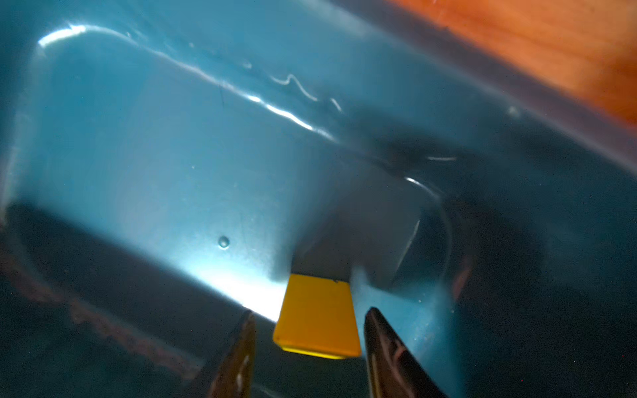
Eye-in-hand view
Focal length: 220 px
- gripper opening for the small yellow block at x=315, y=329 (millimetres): 32
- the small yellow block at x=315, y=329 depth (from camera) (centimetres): 9
